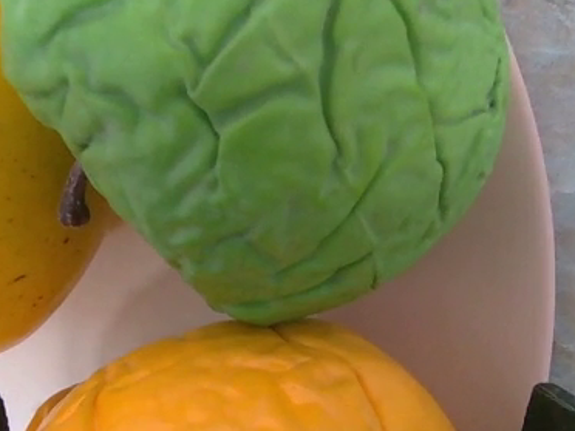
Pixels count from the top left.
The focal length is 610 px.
Question: In this image, would the plate @ (490,303) be right or left of the green wrinkled fruit @ (258,54)?
Answer: right

Question: quick depth q: does the plate @ (490,303) need to go farther from the cam or closer to the cam to get to the green wrinkled fruit @ (258,54)?
Answer: closer

Question: Down or up: in the picture, where is the green wrinkled fruit @ (258,54) compared with the plate @ (490,303)?
Answer: up

